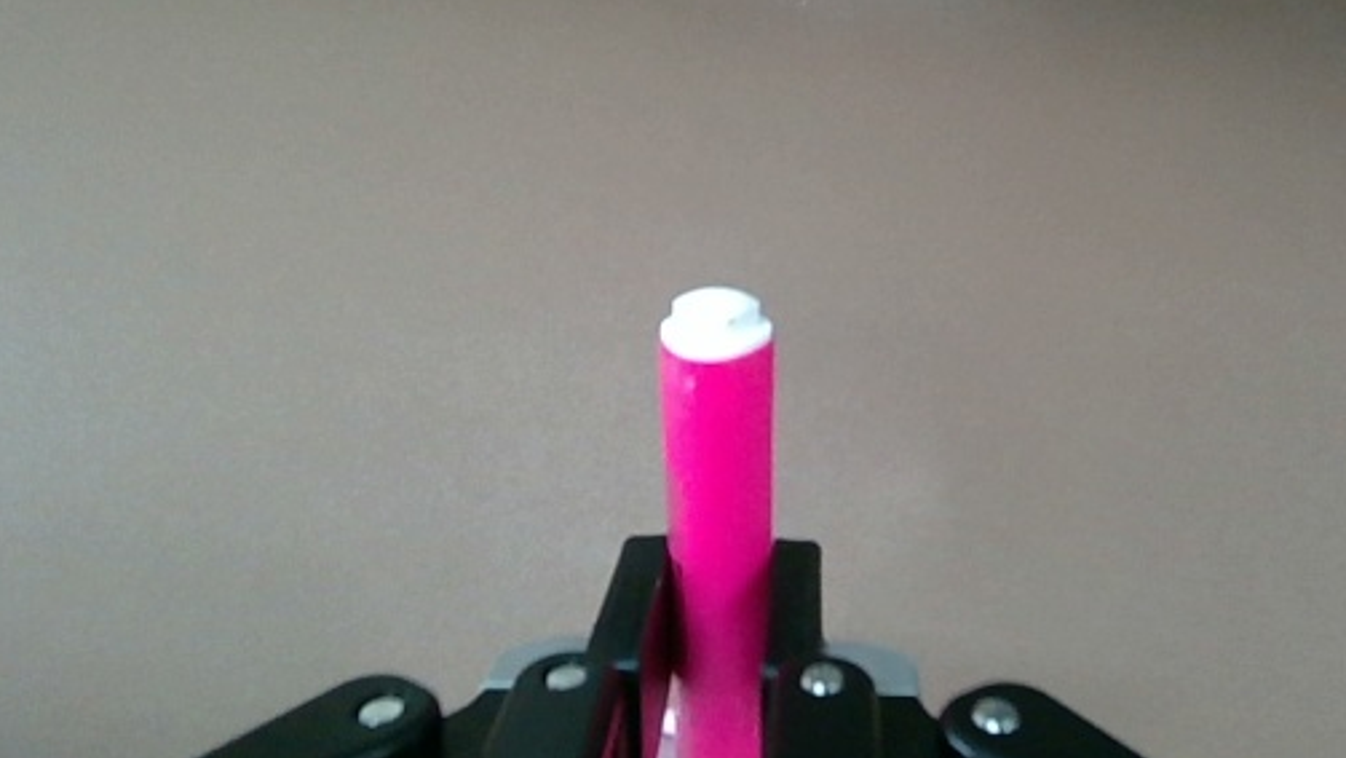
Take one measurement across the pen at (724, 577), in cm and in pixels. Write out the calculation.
Physical span ≈ 1.3 cm
Endpoints: (675, 577), (766, 577)
Apparent span = 766 - 675 = 91 px
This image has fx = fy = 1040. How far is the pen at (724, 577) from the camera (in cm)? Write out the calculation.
Depth = focal length × physical span / apparent span = 1040 × 1.3 / 91 = 14.9 cm
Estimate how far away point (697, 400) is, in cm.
13.2
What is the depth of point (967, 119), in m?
0.38
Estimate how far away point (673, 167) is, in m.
0.37
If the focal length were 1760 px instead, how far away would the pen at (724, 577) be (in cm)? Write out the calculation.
Depth = focal length × physical span / apparent span = 1760 × 1.3 / 91 = 25.1 cm
